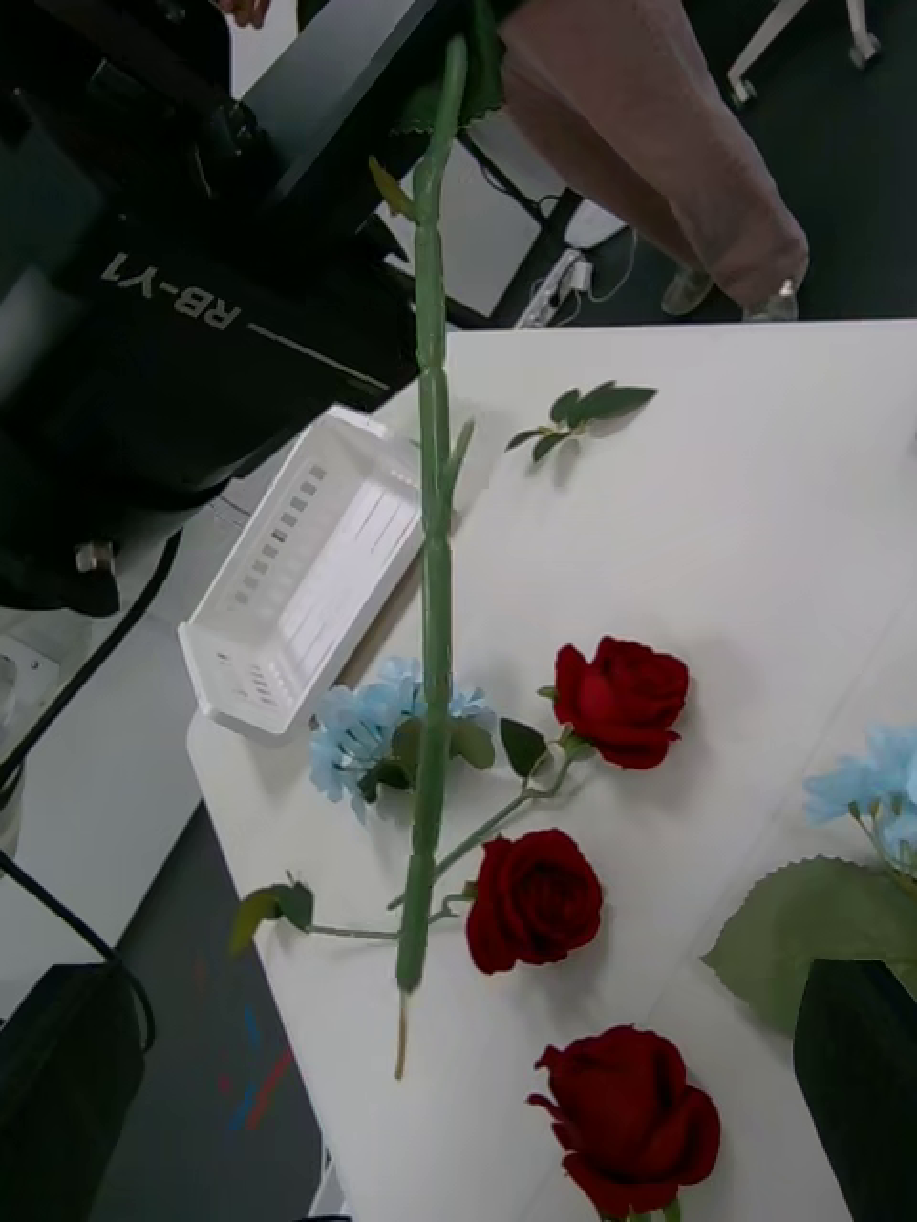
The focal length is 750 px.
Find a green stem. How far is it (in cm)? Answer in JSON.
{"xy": [505, 812], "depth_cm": 57.5}
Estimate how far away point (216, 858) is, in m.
2.579
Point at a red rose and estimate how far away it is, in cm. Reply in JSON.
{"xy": [625, 1117], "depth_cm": 35.7}
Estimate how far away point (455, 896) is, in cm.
56.7
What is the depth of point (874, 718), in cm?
40.2
